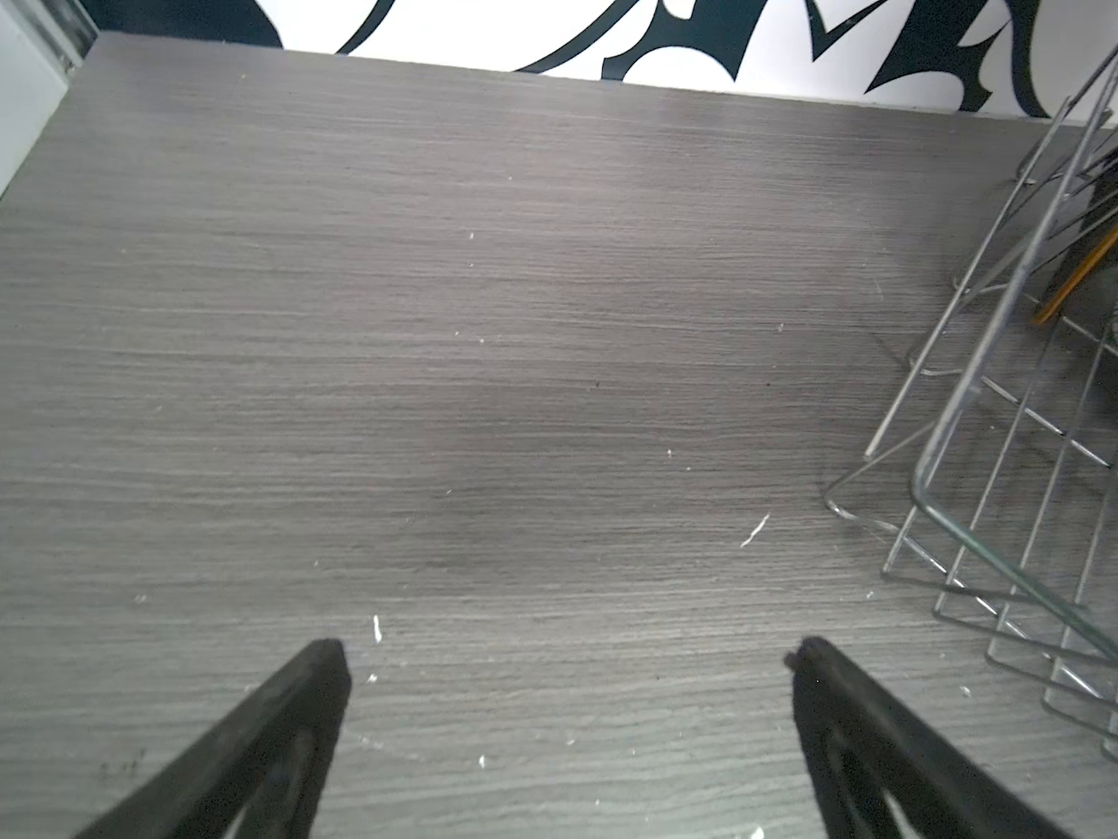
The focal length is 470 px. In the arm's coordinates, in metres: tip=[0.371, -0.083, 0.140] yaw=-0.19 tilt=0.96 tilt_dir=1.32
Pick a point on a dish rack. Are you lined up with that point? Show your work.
Dish rack: pixel (1056, 526)
Spot straight below the gripper: (532, 671)
Error right in the picture ~ 0.284 m
Error up in the picture ~ 0.063 m
Picture right, in the arm's axes = (cos(yaw), sin(yaw)) = (cos(-0.19), sin(-0.19)) = (0.982, -0.189)
Picture up, in the arm's axes = (-sin(yaw), cos(yaw)) = (0.189, 0.982)
Move = error right * picture right + error up * picture up = 0.284 * (0.982, -0.189) + 0.063 * (0.189, 0.982) = (0.291, 0.008) m
Target = tip + move = (0.371, -0.083) + (0.291, 0.008) = (0.662, -0.075) m
Length of the move = sqrt(0.291**2 + 0.008**2) = 0.291 m
Lined up (within 0.02 m)? 0.291 >= 0.02, so no
